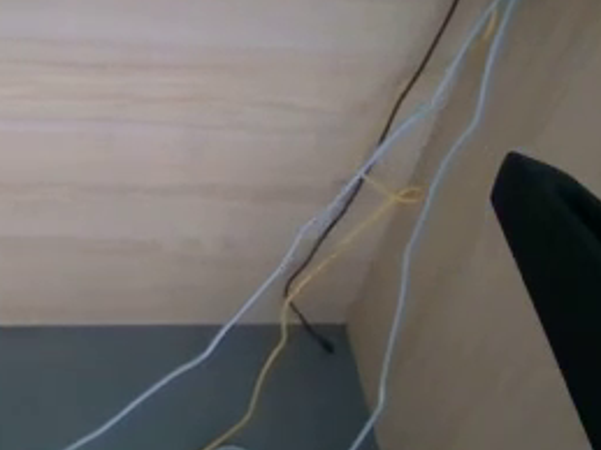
Kindly provide the distance between the surface at 191,321 and the surface at 576,47. Measure in centimeters.
70.2
Quick one: the surface at 42,321 nearer the lens than the surface at 314,131? Reply YES or NO.
NO.
Depth estimate for the surface at 191,321, please. Measure in centimeters.
124.3
Find which of the surface at 230,189 and the surface at 576,47 lies farther from the camera.
surface at 230,189
Please determine how far apart the surface at 189,437 and the surface at 42,321 are. Measure in centimeters.
28.7
